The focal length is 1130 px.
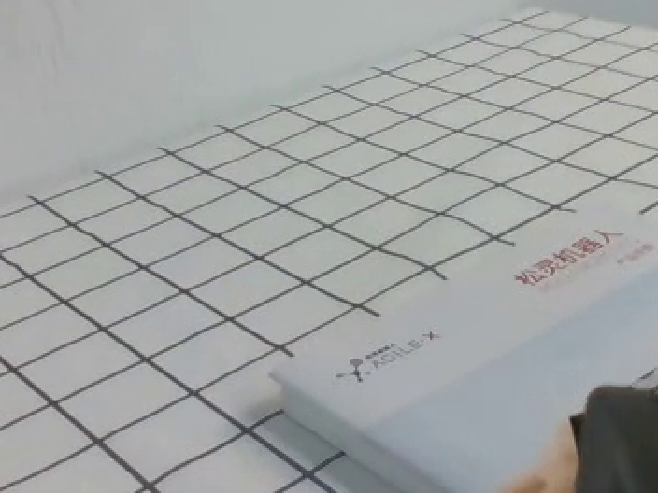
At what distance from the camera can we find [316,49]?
81.9 centimetres

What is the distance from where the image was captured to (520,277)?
1.711ft

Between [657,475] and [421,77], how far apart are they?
2.436 ft

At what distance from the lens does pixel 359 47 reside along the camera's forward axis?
2.778 ft

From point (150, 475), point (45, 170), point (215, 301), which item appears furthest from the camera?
point (45, 170)

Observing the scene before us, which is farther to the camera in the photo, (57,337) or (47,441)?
(57,337)

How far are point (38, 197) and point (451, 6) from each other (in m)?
0.377

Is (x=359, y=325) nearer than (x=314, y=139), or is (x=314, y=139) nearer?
(x=359, y=325)

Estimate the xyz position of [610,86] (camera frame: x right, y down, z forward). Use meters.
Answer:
(0.188, -0.107, 0.770)

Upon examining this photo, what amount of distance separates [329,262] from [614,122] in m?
0.236

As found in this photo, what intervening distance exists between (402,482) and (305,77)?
1.504 ft

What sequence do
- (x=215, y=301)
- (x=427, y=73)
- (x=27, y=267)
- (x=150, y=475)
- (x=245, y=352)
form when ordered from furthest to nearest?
(x=427, y=73), (x=27, y=267), (x=215, y=301), (x=245, y=352), (x=150, y=475)

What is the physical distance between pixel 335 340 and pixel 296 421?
41 millimetres

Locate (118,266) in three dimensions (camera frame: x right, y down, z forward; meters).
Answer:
(-0.113, 0.011, 0.602)

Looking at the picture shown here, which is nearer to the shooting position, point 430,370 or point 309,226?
point 430,370

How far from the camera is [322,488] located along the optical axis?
16.75 inches

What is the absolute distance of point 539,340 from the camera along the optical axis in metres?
0.473

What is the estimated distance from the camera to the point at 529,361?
46.0cm

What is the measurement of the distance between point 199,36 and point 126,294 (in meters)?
0.239

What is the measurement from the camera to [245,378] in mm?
496

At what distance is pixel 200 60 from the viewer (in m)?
0.753

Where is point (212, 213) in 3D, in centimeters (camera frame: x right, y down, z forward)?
(-6.8, -1.9, 65.1)

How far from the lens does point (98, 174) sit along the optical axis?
71.8 centimetres
